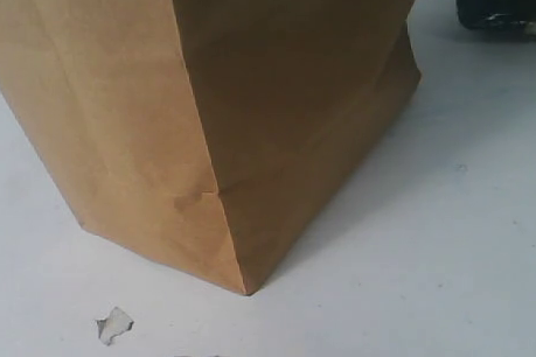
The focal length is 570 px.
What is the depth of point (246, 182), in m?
0.27
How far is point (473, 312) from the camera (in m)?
0.27
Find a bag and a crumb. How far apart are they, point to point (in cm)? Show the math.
Bag: pixel (204, 110), depth ≈ 22.4 cm
Crumb: pixel (113, 327), depth ≈ 32.0 cm
Offset in the image plane ≈ 11.0 cm
Depth offset = 32.0 - 22.4 = 9.6 cm
Total distance = √(offset in the image plane² + depth offset²) = √(11.0² + 9.6²) = 14.6 cm
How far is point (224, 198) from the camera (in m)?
0.26
